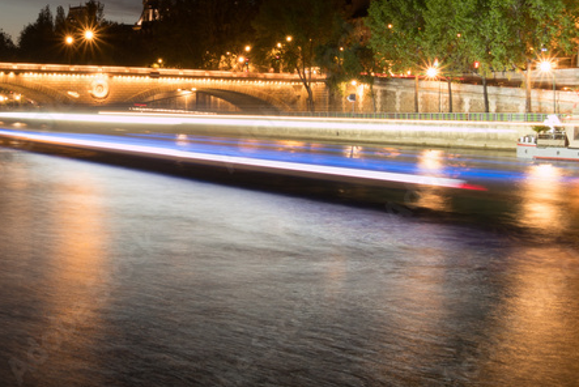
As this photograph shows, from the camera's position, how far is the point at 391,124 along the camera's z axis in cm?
7415

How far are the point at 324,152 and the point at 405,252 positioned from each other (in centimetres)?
3987

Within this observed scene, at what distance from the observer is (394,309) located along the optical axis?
12.9m

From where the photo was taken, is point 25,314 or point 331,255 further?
point 331,255

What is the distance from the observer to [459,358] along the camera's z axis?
10321 mm

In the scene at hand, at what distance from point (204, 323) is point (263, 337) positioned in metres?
0.99

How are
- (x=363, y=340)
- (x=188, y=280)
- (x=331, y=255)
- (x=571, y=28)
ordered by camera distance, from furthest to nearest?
1. (x=571, y=28)
2. (x=331, y=255)
3. (x=188, y=280)
4. (x=363, y=340)

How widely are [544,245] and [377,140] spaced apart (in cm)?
5539

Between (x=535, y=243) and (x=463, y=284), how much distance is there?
17.4ft

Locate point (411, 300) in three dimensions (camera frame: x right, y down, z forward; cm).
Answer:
(163, 145, 1353)

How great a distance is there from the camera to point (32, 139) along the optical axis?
7341 centimetres

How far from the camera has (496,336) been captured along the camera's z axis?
11385 millimetres

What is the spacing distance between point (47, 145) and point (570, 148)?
33841mm

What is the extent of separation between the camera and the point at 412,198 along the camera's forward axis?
29.2 meters

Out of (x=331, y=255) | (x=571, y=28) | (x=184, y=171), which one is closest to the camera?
(x=331, y=255)

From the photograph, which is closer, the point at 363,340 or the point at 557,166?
the point at 363,340

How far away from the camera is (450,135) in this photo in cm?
6866

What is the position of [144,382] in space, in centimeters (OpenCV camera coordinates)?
(-139, 181, 910)

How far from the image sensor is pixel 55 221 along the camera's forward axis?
21793 millimetres

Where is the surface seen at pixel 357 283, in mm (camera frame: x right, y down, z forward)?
(990, 1339, 14732)

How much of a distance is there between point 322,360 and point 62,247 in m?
8.77

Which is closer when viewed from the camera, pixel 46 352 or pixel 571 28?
pixel 46 352

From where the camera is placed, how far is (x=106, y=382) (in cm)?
904
